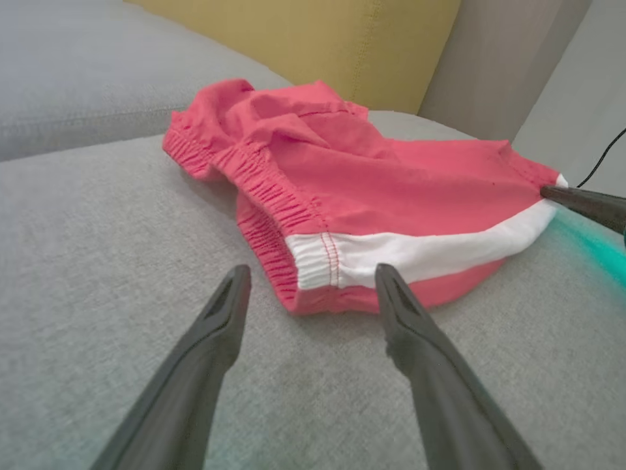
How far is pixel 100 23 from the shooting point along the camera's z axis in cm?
67.2

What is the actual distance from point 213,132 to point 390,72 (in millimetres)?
590

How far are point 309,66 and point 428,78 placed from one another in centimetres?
31.9

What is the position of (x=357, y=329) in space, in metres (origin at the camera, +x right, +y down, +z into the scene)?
(0.021, 0.044, 0.147)

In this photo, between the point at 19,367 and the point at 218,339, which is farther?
the point at 19,367

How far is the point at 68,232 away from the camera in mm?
163

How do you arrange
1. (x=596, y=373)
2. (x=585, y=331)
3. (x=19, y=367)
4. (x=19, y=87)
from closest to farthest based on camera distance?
(x=19, y=367), (x=596, y=373), (x=585, y=331), (x=19, y=87)

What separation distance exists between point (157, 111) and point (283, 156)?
0.341m

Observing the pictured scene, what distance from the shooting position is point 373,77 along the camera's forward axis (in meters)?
0.646

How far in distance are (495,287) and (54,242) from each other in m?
0.251

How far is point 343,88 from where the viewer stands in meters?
0.625

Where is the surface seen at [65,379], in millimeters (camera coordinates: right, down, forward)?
(-86, 50, 105)

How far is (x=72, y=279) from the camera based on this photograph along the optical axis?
5.46 inches

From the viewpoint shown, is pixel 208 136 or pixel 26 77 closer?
pixel 208 136

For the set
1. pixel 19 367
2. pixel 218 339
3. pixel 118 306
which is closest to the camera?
pixel 218 339

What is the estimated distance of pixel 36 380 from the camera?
0.103m

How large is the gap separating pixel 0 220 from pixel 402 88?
29.18 inches

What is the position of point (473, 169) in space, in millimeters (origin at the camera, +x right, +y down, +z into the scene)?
(137, -56, 273)

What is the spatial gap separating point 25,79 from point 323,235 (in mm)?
474

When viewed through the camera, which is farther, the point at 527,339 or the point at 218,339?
the point at 527,339

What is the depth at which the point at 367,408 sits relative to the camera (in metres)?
0.120

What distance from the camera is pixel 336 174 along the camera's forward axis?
0.195 meters

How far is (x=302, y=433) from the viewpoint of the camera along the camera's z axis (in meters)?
0.108
